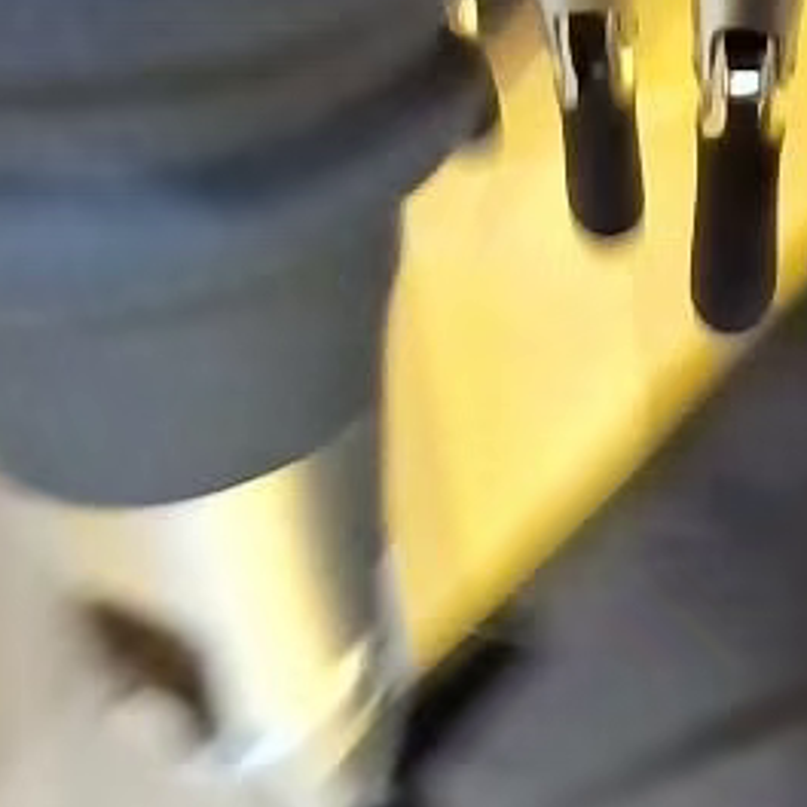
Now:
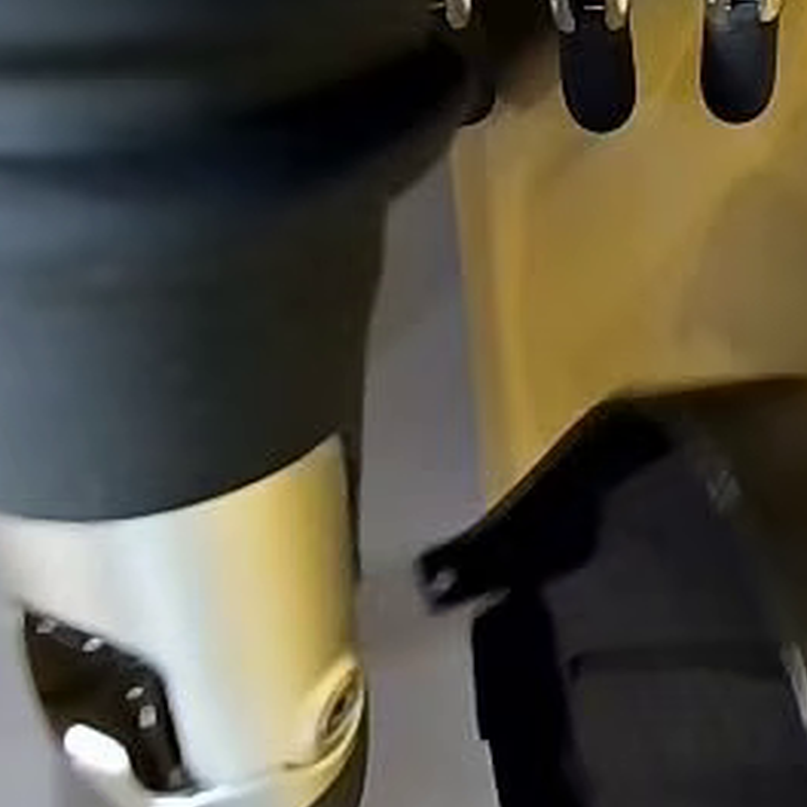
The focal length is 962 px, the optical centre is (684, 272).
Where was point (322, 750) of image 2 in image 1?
on the gripper
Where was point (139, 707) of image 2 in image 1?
on the gripper
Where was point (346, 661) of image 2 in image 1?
on the gripper
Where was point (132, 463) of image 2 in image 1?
on the gripper
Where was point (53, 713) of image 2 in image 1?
on the gripper
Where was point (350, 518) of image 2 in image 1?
on the gripper
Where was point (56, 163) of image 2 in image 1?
on the gripper
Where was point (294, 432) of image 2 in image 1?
on the gripper
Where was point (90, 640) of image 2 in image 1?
on the gripper
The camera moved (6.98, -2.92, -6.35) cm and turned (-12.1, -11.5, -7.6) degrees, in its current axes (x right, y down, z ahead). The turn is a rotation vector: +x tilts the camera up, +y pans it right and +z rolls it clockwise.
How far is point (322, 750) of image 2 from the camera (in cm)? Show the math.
In image 1: it moves with the camera, so can't triangulate
Depth by eye ≈ 8.5 cm
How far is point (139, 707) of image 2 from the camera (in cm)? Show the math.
In image 1: it moves with the camera, so can't triangulate
Depth by eye ≈ 7.4 cm
